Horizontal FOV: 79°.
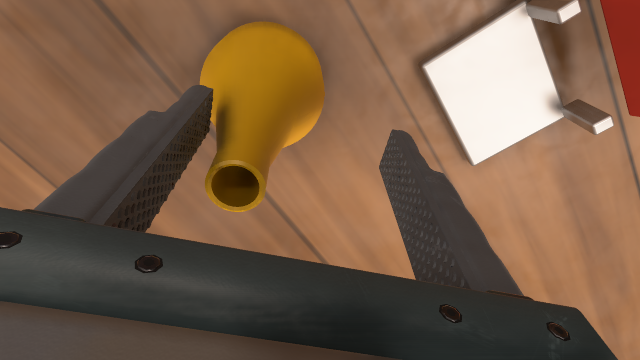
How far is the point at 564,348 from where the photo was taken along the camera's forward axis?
76 millimetres

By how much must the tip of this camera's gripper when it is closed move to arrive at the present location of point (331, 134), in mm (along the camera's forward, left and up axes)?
(105, -20, 10)

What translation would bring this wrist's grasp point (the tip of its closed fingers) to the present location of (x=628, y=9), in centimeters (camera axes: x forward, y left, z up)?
(0.7, -18.1, 6.7)

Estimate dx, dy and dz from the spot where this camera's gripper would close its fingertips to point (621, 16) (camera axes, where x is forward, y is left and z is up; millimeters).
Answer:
(13, -181, 66)

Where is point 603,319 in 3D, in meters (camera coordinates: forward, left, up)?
(0.436, -0.320, -0.157)

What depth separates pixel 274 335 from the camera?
64 millimetres

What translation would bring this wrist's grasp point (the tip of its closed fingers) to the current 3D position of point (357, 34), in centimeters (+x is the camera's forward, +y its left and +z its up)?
(6.8, -3.7, 7.7)

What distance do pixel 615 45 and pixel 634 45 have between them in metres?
0.011

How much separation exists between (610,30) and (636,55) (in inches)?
0.82

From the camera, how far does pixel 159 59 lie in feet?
0.910

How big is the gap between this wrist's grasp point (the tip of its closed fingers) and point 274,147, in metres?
0.029

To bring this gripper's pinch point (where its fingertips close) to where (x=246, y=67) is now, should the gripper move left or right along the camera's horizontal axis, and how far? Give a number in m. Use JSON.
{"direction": "left", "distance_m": 0.031}

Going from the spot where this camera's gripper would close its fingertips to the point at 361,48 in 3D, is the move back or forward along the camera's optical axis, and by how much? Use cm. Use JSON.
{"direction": "forward", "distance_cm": 7.3}

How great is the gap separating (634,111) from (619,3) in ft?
0.253

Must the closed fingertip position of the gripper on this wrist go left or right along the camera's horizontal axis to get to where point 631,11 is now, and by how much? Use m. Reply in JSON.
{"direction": "right", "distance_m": 0.182}

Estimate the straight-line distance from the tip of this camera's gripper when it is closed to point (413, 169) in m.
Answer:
0.069

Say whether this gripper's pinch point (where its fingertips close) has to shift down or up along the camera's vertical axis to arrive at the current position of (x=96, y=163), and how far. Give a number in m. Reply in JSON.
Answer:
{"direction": "down", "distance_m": 0.022}

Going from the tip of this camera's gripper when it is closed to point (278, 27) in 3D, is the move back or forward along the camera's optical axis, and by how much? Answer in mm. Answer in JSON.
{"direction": "forward", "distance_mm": 49}

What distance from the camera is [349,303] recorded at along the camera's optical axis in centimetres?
7.3

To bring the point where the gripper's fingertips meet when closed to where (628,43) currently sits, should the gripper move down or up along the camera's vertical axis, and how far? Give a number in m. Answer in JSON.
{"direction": "up", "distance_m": 0.053}
